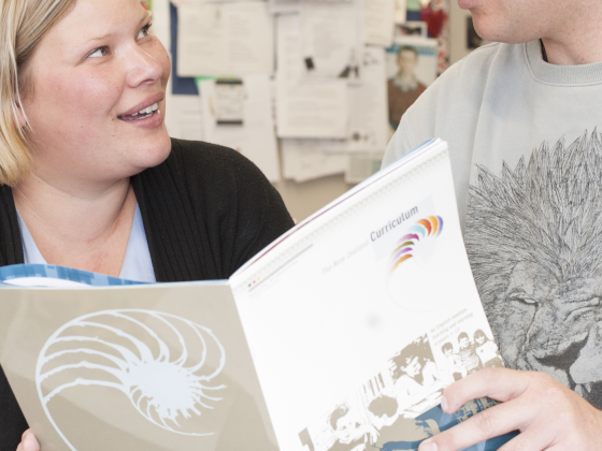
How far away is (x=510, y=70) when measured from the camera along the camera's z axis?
4.59 ft

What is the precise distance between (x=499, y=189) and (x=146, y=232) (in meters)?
0.49

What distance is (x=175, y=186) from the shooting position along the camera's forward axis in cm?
160

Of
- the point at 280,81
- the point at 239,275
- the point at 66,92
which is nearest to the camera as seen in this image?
the point at 239,275

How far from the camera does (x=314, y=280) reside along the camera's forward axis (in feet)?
2.81

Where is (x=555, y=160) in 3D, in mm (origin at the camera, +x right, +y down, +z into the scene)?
(280, -72, 1293)

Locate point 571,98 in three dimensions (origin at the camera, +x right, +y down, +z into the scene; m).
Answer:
(0.30, -0.14, 1.30)

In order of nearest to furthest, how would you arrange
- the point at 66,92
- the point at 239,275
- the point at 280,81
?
the point at 239,275
the point at 66,92
the point at 280,81

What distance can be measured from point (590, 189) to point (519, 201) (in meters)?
0.09

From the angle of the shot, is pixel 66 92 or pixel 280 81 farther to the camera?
pixel 280 81

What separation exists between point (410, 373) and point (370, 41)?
2662mm

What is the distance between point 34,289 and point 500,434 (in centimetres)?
39

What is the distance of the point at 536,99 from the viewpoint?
1337 millimetres

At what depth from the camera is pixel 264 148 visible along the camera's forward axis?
3427 millimetres

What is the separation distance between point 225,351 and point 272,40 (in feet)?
8.67

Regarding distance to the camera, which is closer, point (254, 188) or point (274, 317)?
point (274, 317)

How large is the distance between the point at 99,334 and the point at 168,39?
8.39ft

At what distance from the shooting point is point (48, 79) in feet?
4.82

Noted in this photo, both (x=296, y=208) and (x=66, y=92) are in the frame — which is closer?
(x=66, y=92)

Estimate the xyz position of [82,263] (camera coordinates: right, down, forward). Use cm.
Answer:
(-28, 5, 151)

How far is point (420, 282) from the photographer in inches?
36.2

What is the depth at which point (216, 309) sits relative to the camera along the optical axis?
82 centimetres

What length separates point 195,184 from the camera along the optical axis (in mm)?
1604
